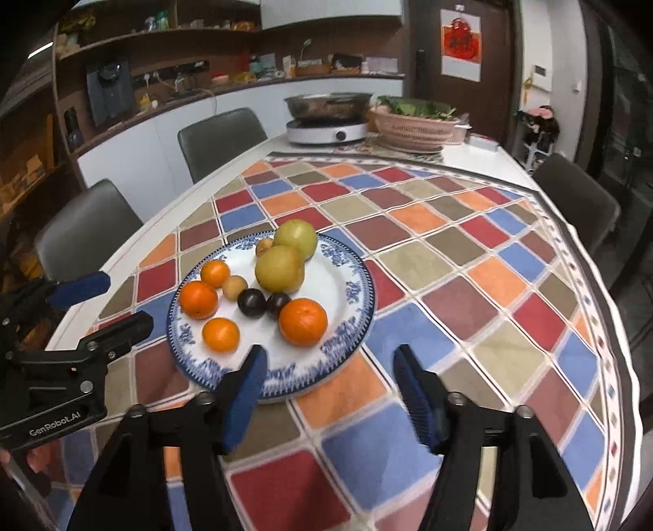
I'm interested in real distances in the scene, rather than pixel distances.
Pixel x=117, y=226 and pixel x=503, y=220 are 39.2 inches apart.
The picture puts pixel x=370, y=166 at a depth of 19.8 inches.
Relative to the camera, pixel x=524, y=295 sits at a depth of 9.3 inches.
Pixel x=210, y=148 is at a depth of 27.6 inches.
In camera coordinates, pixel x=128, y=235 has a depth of 24.1 inches.
